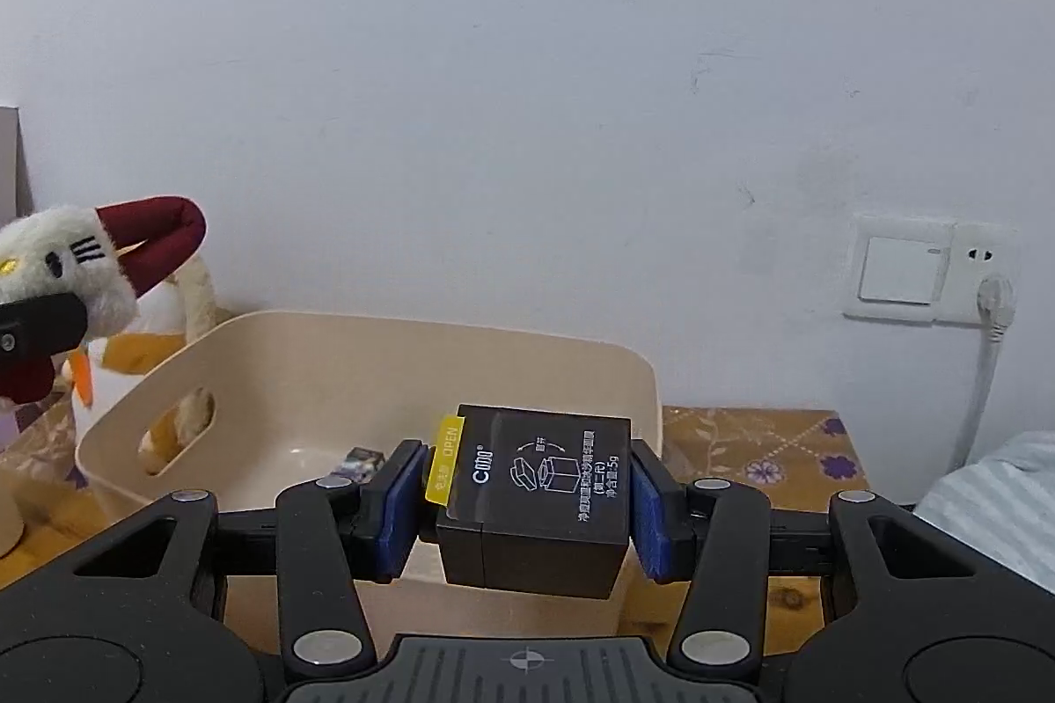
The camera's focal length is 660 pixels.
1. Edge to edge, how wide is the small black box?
Approx. 3.4 centimeters.
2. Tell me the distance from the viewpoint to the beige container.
Approx. 40.6 centimeters.
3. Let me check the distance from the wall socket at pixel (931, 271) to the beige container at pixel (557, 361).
Approx. 32.3 centimeters.
